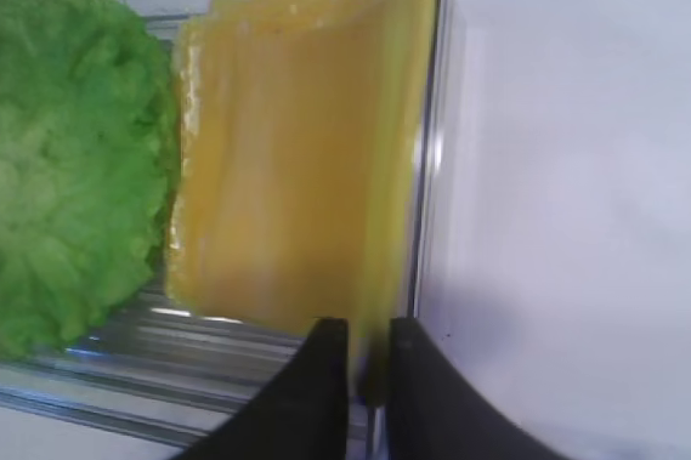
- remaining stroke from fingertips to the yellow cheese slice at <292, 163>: 0.05 meters.
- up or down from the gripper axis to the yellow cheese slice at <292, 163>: Up.
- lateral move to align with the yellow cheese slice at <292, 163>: Left by 0.02 meters.
